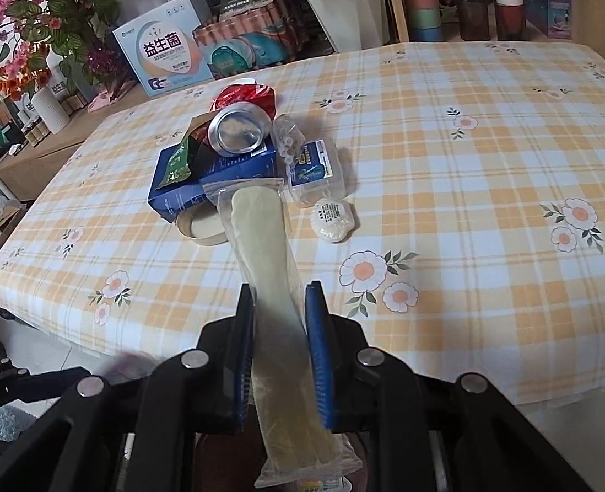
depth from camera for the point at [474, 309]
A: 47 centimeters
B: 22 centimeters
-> B: 22 centimeters
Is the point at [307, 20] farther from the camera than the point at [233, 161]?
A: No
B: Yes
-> B: Yes
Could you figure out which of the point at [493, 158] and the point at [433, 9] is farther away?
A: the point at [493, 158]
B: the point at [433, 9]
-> B: the point at [433, 9]
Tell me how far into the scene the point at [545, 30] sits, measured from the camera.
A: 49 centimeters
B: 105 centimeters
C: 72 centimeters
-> A: 49 centimeters
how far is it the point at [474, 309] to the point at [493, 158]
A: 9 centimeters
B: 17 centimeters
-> B: 17 centimeters
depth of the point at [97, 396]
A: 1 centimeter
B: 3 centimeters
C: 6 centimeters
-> C: 6 centimeters
